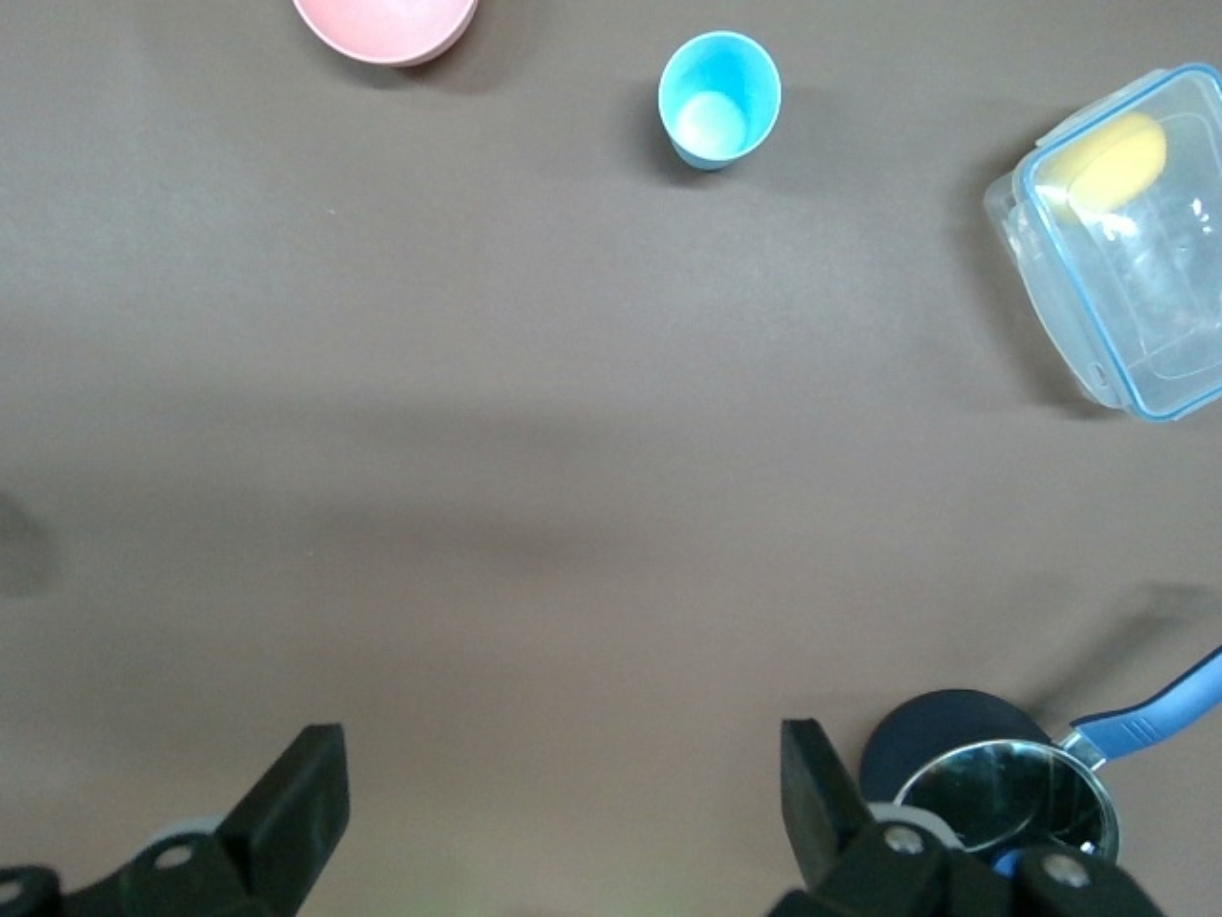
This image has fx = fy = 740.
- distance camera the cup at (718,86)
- 52.2 cm.
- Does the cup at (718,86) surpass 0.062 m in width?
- Yes.
